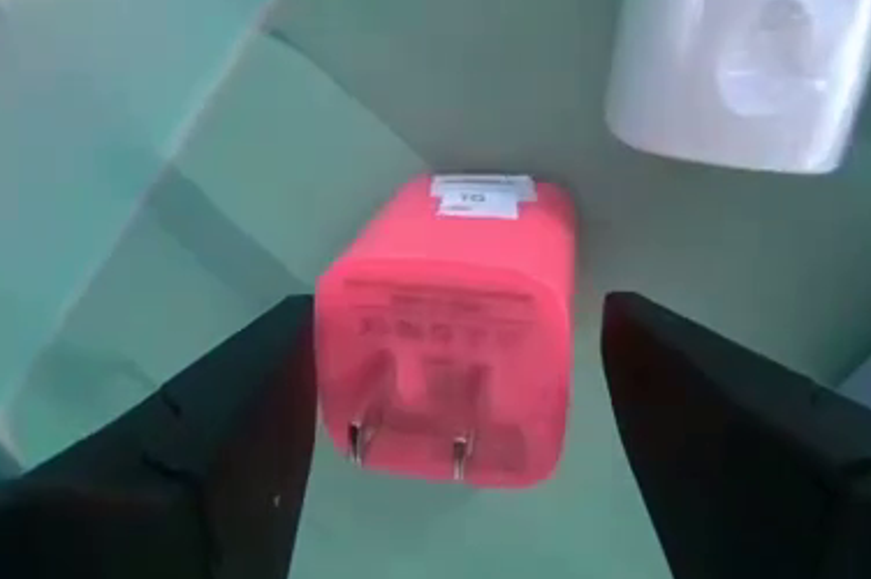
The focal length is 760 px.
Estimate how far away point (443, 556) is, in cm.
16.3
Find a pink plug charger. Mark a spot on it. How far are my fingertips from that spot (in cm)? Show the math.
Where the fingertips would meet: pixel (479, 319), depth ≈ 10.9 cm
Pink plug charger: pixel (445, 320), depth ≈ 9.3 cm
Ahead = object depth − fingertip depth = 9.3 − 10.9 = -1.6 cm
Right of the fingertips ≈ -0.6 cm
Down from the fingertips ≈ -0.2 cm
Straight-line distance = √(ahead² + right² + down²) = √((-1.6)² + (-0.6)² + (-0.2)²) = 1.7 cm
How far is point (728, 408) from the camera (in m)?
0.074
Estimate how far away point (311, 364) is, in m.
0.095
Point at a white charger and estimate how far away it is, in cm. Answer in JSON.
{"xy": [760, 19], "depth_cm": 8.2}
